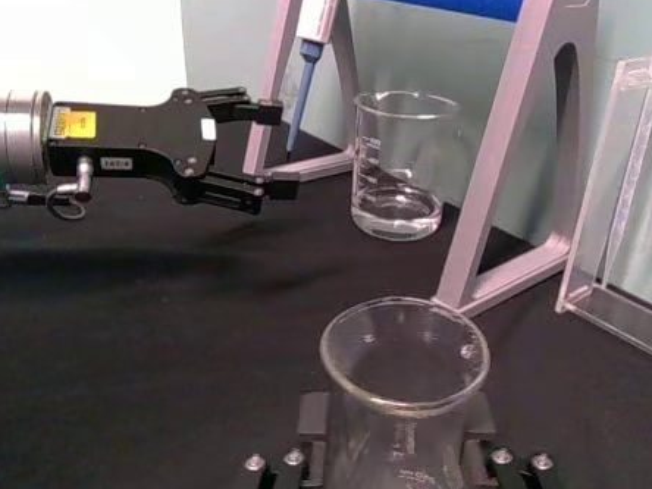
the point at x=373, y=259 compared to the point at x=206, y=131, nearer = point at x=206, y=131
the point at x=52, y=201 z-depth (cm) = 34.9
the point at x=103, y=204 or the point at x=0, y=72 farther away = point at x=0, y=72
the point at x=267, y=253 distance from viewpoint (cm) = 48.3
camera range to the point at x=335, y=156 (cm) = 66.4
